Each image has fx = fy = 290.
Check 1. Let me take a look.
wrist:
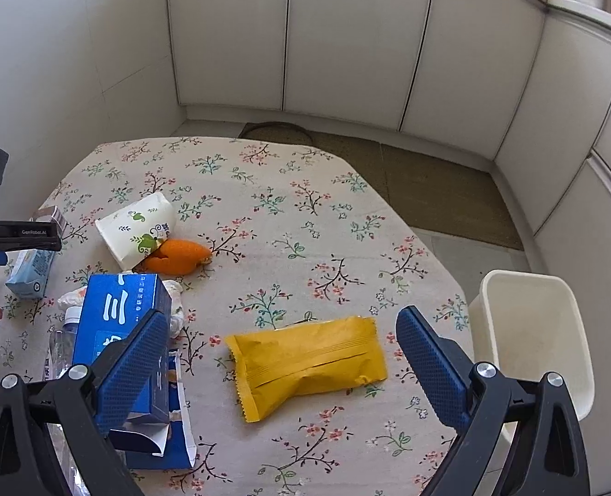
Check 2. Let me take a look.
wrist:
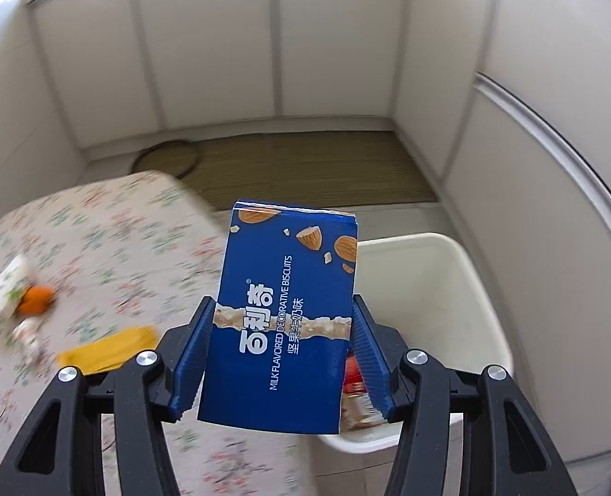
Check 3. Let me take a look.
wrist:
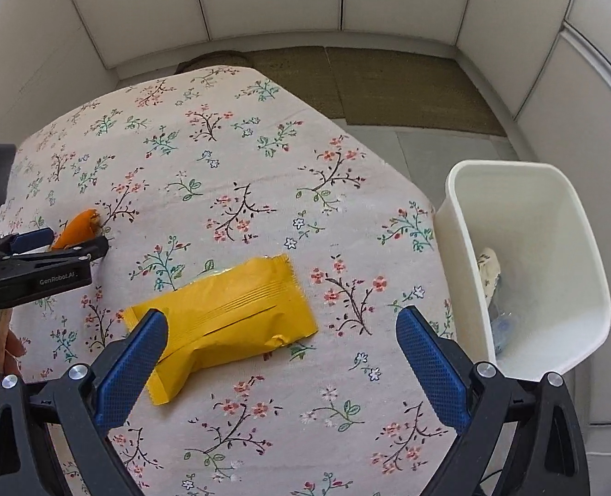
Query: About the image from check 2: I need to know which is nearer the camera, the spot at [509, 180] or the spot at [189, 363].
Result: The spot at [189, 363]
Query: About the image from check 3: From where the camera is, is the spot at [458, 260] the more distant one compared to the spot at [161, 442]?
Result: Yes
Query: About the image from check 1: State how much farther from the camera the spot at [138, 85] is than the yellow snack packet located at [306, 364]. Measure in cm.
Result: About 42.6 cm
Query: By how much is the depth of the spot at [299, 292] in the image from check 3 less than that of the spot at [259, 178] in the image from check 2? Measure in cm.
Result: 61.7 cm
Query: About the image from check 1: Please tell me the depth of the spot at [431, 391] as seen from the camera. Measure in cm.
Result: About 8.1 cm
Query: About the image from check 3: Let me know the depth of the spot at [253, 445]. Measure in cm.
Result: About 15.5 cm
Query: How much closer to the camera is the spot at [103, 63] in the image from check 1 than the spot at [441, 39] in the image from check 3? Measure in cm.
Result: 21.0 cm
